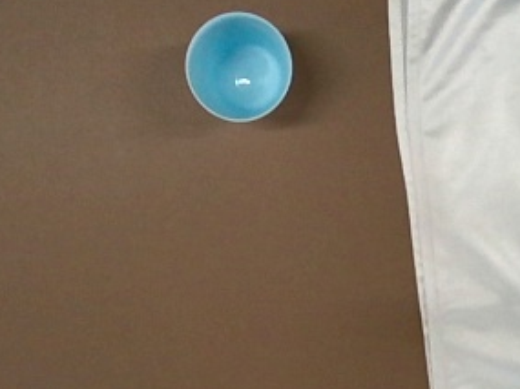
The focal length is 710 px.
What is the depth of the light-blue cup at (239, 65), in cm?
56.8
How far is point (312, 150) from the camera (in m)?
0.60
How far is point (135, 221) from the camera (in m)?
0.61
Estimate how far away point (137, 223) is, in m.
0.61
